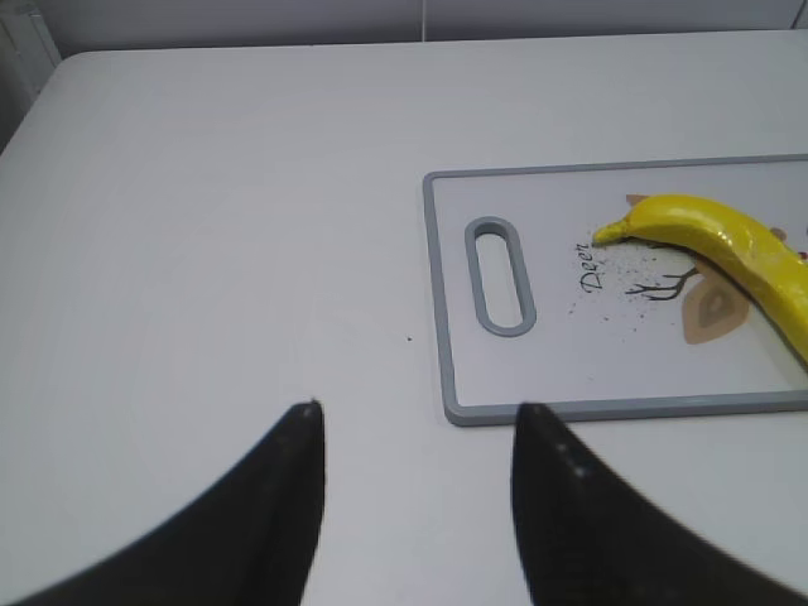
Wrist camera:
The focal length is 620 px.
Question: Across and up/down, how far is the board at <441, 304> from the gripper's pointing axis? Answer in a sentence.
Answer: To line the gripper up with the board at <441, 304> in its own frame, it should move 2.0 centimeters right and 9.4 centimeters down.

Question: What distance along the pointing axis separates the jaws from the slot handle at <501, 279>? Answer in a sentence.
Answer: To be level with the slot handle at <501, 279>, the gripper must still advance 32.3 centimeters.

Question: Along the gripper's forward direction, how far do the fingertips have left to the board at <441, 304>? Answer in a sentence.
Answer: The remaining forward travel before the fingers are even with the board at <441, 304> is 30.4 centimeters.

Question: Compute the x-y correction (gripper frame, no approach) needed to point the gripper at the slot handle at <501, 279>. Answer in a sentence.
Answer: Aligning the claw with the slot handle at <501, 279> in gripper coordinates takes 6.4 centimeters right and 8.2 centimeters down.

